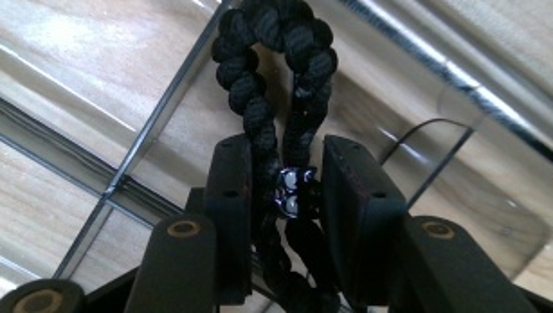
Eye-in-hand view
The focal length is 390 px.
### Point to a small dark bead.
column 292, row 189

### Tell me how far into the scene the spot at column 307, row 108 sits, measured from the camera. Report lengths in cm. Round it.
8 cm

